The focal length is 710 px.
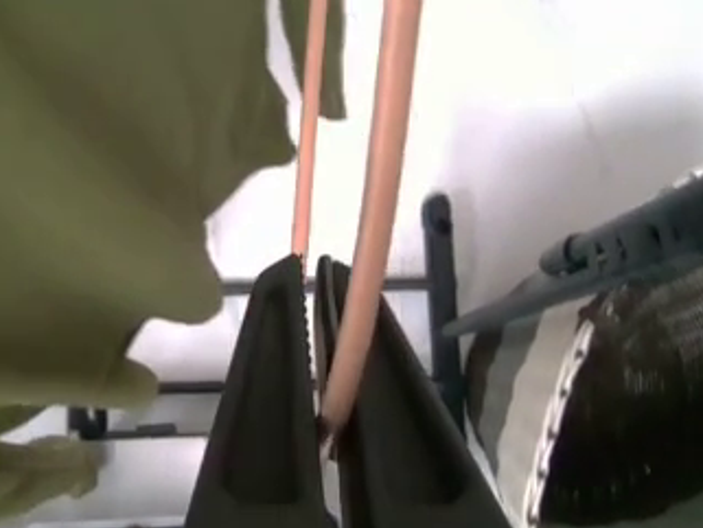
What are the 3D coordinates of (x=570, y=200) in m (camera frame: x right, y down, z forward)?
(0.329, -0.095, 1.139)

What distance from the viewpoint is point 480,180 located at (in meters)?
1.129

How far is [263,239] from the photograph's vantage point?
1.070 meters

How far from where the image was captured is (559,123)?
1154 mm

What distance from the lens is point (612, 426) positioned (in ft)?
3.456

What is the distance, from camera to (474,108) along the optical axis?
114.4 centimetres

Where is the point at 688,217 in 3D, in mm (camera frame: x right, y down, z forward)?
(196, -26, 445)

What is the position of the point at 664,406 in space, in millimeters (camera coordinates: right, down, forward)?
(432, 201, 1038)

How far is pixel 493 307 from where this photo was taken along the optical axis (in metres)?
0.816

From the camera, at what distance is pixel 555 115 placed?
1.155 metres

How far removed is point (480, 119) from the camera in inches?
44.98

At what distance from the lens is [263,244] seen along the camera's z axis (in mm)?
1065
